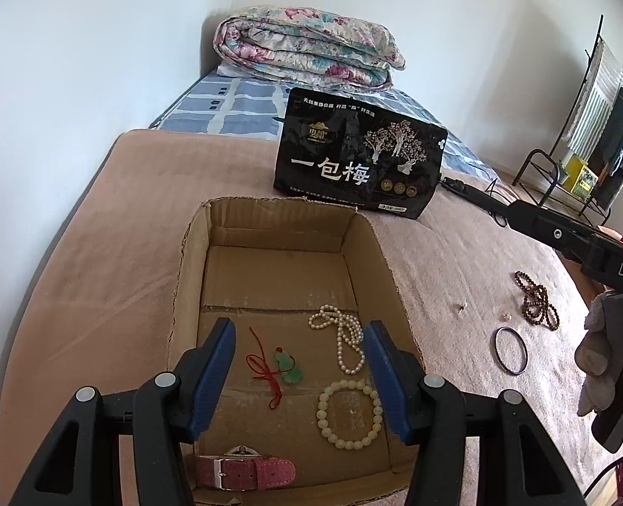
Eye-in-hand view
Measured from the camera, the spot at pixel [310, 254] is 32 cm away.
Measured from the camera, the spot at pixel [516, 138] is 167 cm away.
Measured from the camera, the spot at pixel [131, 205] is 32 cm away.
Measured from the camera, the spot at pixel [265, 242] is 31 cm away.
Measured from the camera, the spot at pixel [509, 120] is 156 cm away.
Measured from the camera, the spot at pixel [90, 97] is 27 cm away.
